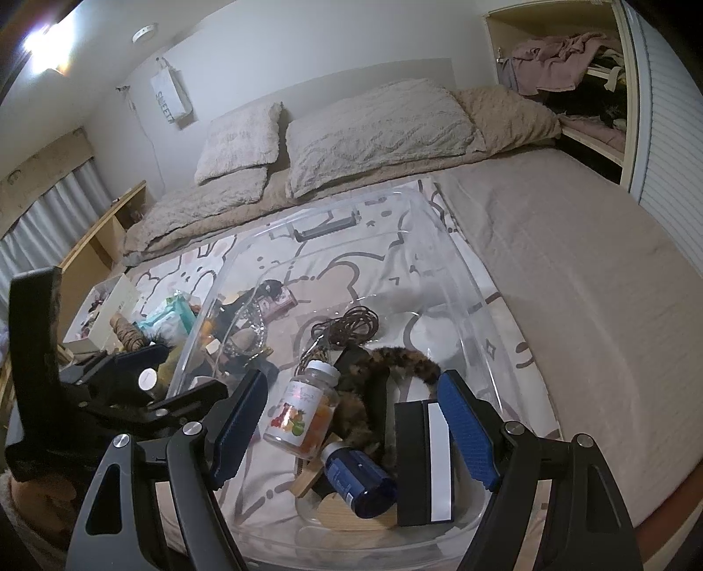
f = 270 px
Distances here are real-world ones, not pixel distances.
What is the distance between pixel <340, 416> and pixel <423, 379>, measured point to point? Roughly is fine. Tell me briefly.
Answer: Between pixel <340, 416> and pixel <423, 379>, the distance is 12 cm.
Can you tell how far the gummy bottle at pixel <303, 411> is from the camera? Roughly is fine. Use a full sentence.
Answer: The gummy bottle at pixel <303, 411> appears at a camera distance of 28 cm.
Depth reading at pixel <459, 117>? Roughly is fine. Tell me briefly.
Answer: In camera coordinates, pixel <459, 117> has a depth of 70 cm.
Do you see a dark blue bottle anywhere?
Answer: Yep
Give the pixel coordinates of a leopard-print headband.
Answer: <396, 360>
